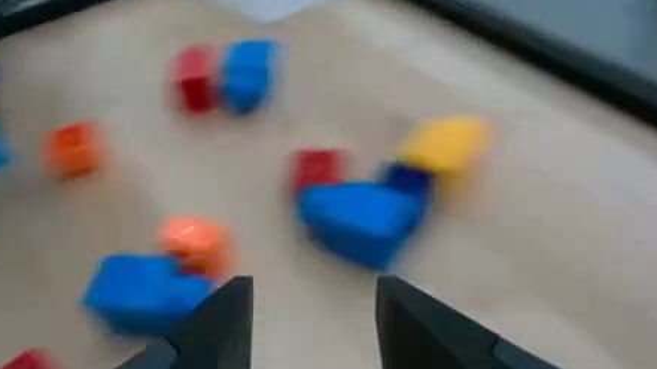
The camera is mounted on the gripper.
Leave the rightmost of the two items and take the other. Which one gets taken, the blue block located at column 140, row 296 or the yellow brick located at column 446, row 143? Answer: the blue block
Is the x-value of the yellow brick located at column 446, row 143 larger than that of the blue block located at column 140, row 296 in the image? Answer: yes
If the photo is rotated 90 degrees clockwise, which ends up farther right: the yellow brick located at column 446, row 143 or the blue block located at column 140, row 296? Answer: the yellow brick
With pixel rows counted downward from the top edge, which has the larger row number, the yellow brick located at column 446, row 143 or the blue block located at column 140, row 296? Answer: the blue block
